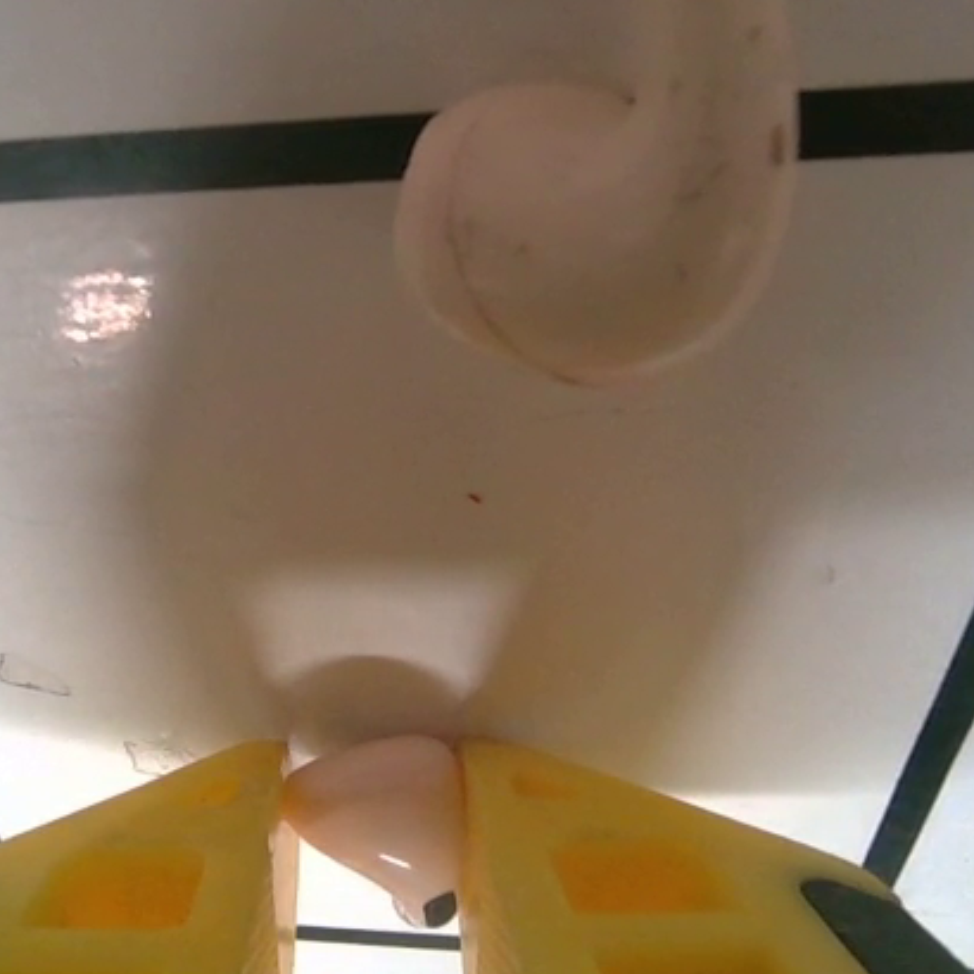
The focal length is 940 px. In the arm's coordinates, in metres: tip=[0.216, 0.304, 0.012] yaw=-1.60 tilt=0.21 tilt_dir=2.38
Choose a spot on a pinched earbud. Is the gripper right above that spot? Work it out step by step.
Pinched earbud: pixel (378, 797)
Where the gripper would land: (374, 790)
Gap right in the picture ≈ 0.002 m
Gap up in the picture ≈ 0.009 m
Picture right, in the arm's axes = (cos(yaw), sin(yaw)) = (cos(-1.60), sin(-1.60)) = (-0.029, -1.000)
Picture up, in the arm's axes = (-sin(yaw), cos(yaw)) = (1.000, -0.029)
Move = gap right × picture right + gap up × picture up = 0.002 × (-0.029, -1.000) + 0.009 × (1.000, -0.029) = (0.009, -0.002) m
Target = tip + move = (0.216, 0.304) + (0.009, -0.002) = (0.225, 0.302) m
Length of the move = √(0.009² + (-0.002)²) = 0.009 m
Lined up (within 0.02 m)? 0.009 < 0.02, so yes
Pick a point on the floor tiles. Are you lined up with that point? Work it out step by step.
Floor tiles: pixel (70, 462)
Where the gripper would land: (374, 790)
Gap right in the picture ≈ -0.023 m
Gap up in the picture ≈ 0.039 m
Picture right, in the arm's axes = (cos(yaw), sin(yaw)) = (cos(-1.60), sin(-1.60)) = (-0.029, -1.000)
Picture up, in the arm's axes = (-sin(yaw), cos(yaw)) = (1.000, -0.029)
Move = gap right × picture right + gap up × picture up = -0.023 × (-0.029, -1.000) + 0.039 × (1.000, -0.029) = (0.040, 0.022) m
Target = tip + move = (0.216, 0.304) + (0.040, 0.022) = (0.256, 0.326) m
Length of the move = √(0.040² + 0.022²) = 0.046 m
Lined up (within 0.02 m)? 0.046 ≥ 0.02, so no
